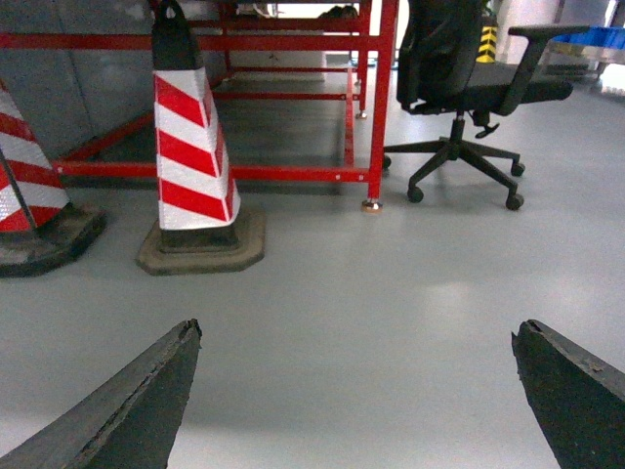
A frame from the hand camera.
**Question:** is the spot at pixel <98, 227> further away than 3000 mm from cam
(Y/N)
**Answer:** N

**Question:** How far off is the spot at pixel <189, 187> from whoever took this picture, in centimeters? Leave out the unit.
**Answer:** 106.9

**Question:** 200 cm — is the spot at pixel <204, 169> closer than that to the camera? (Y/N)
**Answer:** Y

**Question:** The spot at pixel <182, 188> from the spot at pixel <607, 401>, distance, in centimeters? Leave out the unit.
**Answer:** 109.9

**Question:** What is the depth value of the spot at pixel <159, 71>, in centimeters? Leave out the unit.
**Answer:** 95.3

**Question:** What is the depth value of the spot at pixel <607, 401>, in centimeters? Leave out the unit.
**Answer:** 6.9

